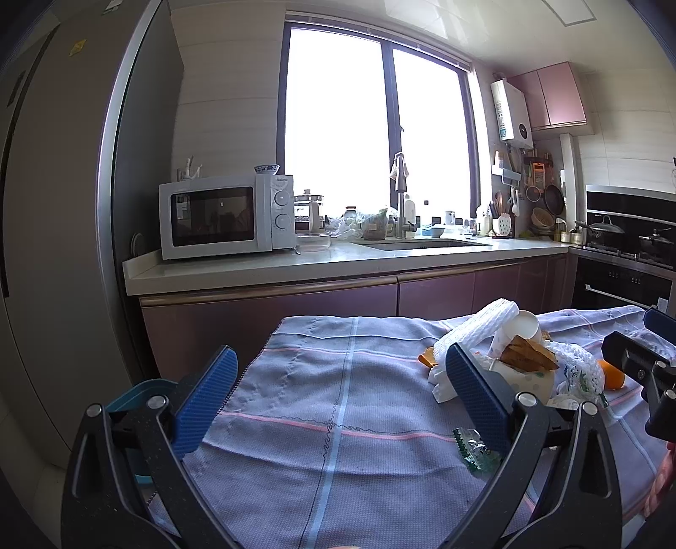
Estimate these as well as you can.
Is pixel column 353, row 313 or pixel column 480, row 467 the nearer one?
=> pixel column 480, row 467
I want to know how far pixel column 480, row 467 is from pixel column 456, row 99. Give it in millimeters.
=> roughly 2207 millimeters
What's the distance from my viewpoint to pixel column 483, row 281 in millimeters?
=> roughly 898 millimeters
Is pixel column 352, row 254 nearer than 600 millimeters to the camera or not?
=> no
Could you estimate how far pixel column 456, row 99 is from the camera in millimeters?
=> roughly 1550 millimeters
